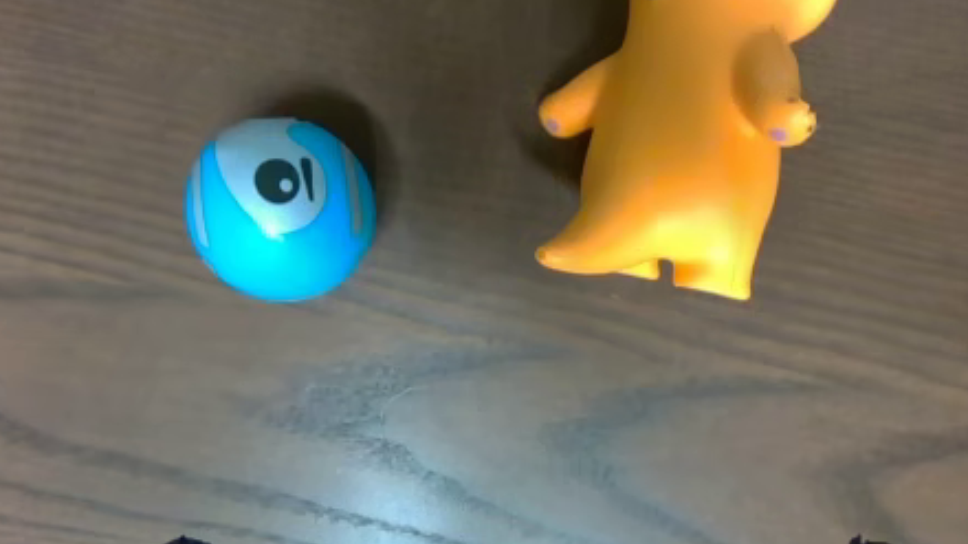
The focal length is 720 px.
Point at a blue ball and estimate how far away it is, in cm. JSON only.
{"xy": [280, 194], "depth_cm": 20.7}
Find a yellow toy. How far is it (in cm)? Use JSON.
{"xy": [689, 106], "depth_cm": 20.9}
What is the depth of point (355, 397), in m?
0.271
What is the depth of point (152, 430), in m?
0.268
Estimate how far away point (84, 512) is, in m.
0.269
